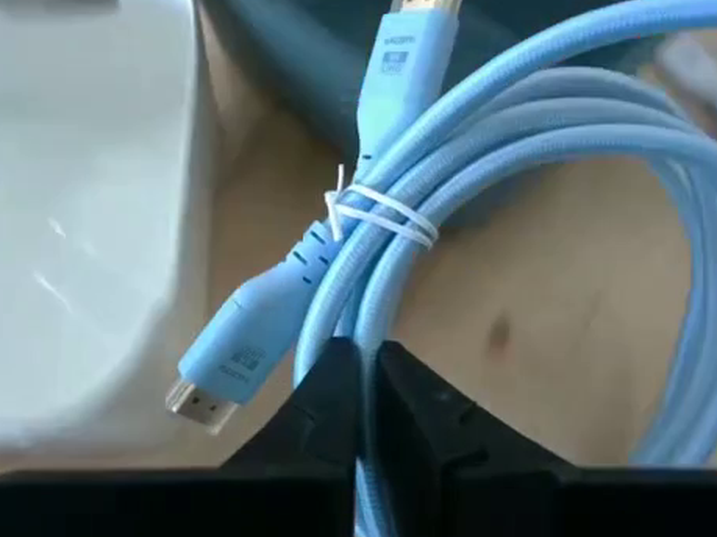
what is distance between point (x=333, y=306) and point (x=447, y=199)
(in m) 0.030 m
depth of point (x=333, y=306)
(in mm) 98 mm
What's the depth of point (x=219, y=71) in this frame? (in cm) 28.9 cm
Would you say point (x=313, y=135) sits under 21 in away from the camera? yes
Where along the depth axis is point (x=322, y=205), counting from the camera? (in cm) 24.7 cm
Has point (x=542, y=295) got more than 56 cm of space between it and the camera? no
